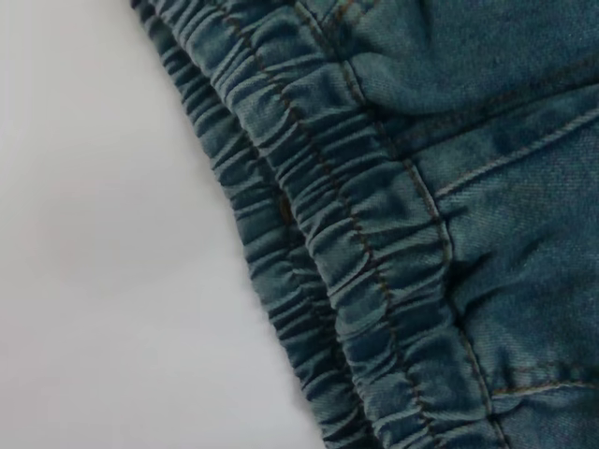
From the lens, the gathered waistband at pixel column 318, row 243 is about 18 centimetres away.
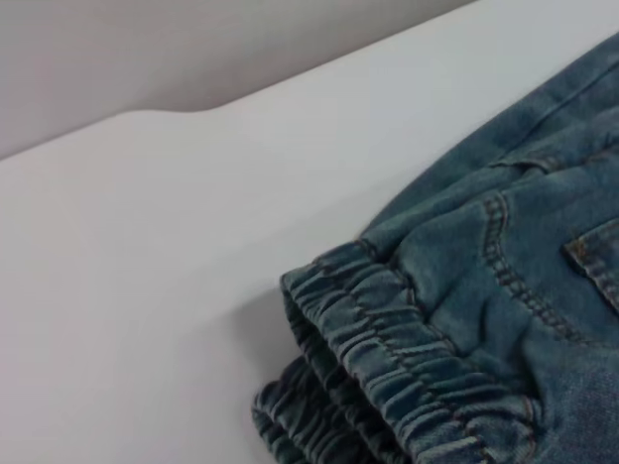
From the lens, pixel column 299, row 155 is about 32 centimetres away.
